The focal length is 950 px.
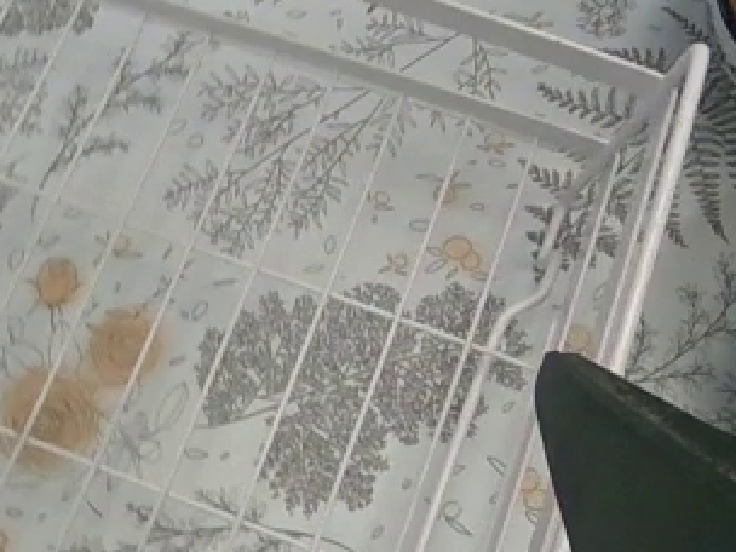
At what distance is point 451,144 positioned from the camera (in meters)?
0.410

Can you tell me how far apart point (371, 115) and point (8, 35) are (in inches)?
6.46

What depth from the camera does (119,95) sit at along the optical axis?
1.314 ft

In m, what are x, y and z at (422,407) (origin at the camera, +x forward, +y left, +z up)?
(0.377, -0.020, -0.051)

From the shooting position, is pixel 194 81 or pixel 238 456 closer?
pixel 238 456

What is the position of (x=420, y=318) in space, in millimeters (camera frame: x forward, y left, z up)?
(387, -20, -17)

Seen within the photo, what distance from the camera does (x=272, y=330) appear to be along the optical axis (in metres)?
0.379

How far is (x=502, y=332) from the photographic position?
1.276ft

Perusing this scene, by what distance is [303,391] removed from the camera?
0.374 metres

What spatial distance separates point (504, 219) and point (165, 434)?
0.164 meters

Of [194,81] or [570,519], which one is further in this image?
[194,81]

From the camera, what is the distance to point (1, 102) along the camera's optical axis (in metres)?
0.394

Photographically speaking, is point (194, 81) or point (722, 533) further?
point (194, 81)

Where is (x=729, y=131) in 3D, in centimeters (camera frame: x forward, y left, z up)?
(42.6, -15.5, 6.2)

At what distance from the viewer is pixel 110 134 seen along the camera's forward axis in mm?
395

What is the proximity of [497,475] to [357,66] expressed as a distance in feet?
0.541

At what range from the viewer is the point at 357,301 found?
386 millimetres

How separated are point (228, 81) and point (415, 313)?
12.9 centimetres

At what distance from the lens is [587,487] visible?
13.3 centimetres

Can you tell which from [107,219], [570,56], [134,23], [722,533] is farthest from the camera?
[134,23]

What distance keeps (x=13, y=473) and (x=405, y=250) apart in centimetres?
17.8

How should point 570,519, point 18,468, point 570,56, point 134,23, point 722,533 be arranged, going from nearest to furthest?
1. point 722,533
2. point 570,519
3. point 570,56
4. point 18,468
5. point 134,23

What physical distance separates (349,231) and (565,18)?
0.141 meters
